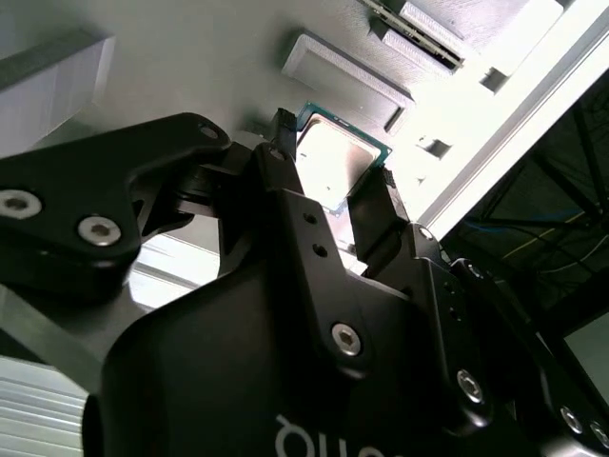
what's the gap in depth from point (288, 25) to point (573, 287)
Report lengths in centimetres. Digits only.
126.7
what's the gap in depth from point (182, 269) to point (607, 236)
Report lengths in centimetres. Digits only.
102.7
Report the depth value at point (104, 268). Report lengths in centimetres. Digits only.
6.2
At what distance from the camera does point (368, 354) appear in centimetres? Digits only.
6.8
Find the distance between point (395, 356) and the camera. Report lengths in centimetres. Digits only.
8.0
What is the Euclidean distance between point (104, 268) and point (182, 269) in centimetres? Digits only.
19.4
Taking depth into account, what's the distance between point (607, 236) and point (288, 25) in centimetres? Digits only.
154.4
